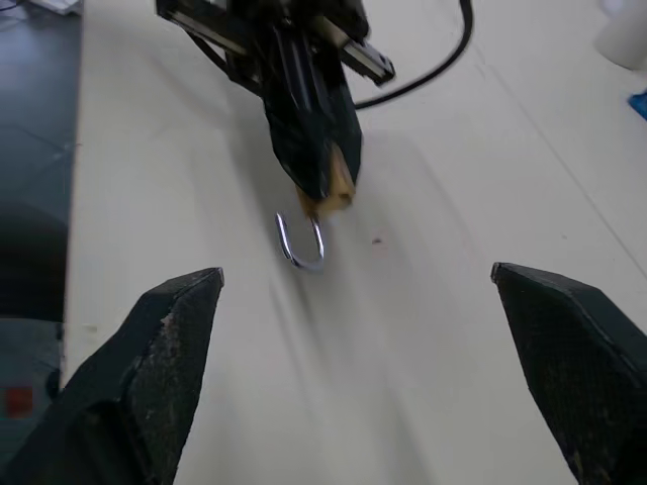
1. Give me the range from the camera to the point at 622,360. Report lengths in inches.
Depth: 2.4 inches.
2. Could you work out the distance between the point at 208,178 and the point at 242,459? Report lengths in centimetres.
Best guess: 15.0 centimetres.
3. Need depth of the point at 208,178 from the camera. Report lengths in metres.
Looks like 0.233 metres.
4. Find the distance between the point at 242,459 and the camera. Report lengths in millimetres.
Roughly 156 millimetres.
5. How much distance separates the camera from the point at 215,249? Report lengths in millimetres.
About 209 millimetres.
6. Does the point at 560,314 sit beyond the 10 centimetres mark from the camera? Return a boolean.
false
